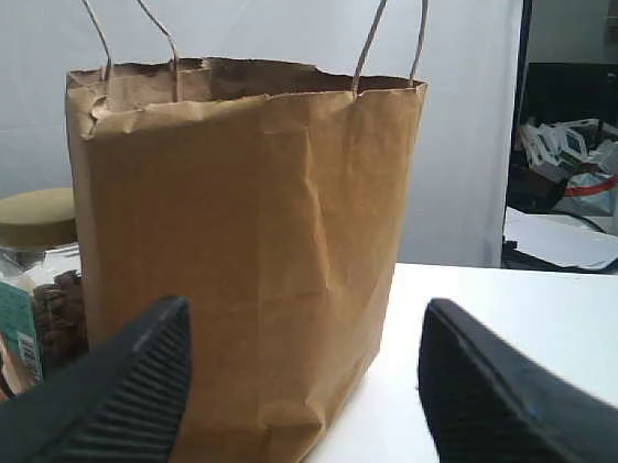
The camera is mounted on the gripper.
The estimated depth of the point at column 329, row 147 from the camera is twenty-eight centimetres.
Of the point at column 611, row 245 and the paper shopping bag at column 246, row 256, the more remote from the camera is the point at column 611, row 245.
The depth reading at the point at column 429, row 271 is sixty-nine centimetres.
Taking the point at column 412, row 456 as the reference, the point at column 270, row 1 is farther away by forty-six centimetres.
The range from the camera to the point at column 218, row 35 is eighty-nine centimetres.
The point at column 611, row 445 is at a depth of six centimetres.
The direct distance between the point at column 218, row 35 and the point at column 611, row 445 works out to ninety-one centimetres.
